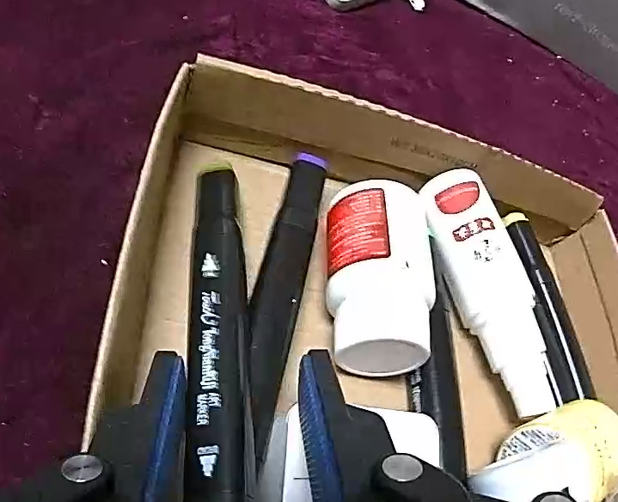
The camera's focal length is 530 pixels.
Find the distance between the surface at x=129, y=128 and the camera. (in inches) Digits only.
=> 6.9
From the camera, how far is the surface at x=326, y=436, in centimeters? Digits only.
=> 9.5
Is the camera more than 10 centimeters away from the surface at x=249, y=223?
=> yes
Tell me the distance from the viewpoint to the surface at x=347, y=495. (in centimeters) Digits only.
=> 7.9
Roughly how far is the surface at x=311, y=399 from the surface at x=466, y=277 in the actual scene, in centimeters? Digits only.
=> 9.8
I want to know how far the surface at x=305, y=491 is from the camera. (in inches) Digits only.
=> 4.5
